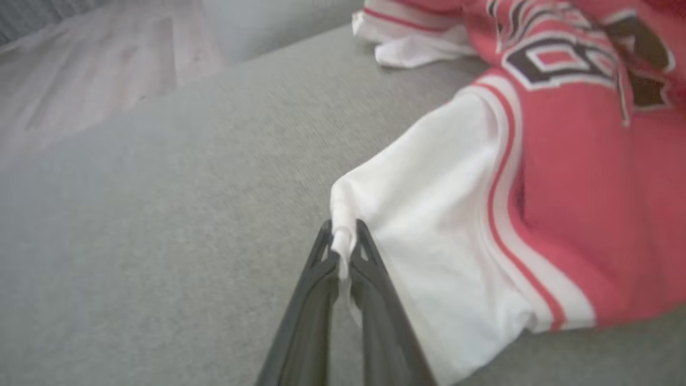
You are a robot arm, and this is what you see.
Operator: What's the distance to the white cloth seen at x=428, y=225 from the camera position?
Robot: From the viewpoint of this photo, the white cloth seen at x=428, y=225 is 0.101 metres away.
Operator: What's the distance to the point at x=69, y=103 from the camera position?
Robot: From the viewpoint of this photo, the point at x=69, y=103 is 1.145 metres away.
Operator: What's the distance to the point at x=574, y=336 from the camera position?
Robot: From the viewpoint of this photo, the point at x=574, y=336 is 0.095 metres away.
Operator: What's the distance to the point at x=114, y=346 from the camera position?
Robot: From the viewpoint of this photo, the point at x=114, y=346 is 0.114 metres away.
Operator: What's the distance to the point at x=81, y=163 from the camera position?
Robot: From the viewpoint of this photo, the point at x=81, y=163 is 0.210 metres away.
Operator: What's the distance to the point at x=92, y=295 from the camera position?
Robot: From the viewpoint of this photo, the point at x=92, y=295 is 0.131 metres away.
